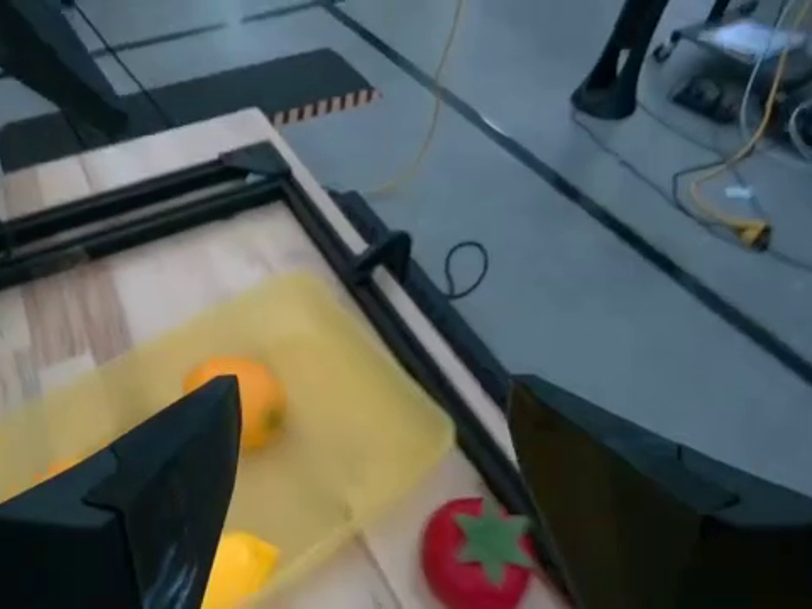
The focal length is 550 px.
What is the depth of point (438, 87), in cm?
238.1
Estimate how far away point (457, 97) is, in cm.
238.4
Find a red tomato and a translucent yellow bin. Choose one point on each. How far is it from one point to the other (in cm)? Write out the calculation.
Red tomato: pixel (459, 582), depth ≈ 30.2 cm
Translucent yellow bin: pixel (369, 432), depth ≈ 41.7 cm
Gap in the image plane ≈ 7.1 cm
Depth gap = 41.7 − 30.2 = 11.5 cm
Distance = √(gap in the image plane² + depth gap²) = √(7.1² + 11.5²) = 13.5 cm
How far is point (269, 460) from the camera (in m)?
0.40
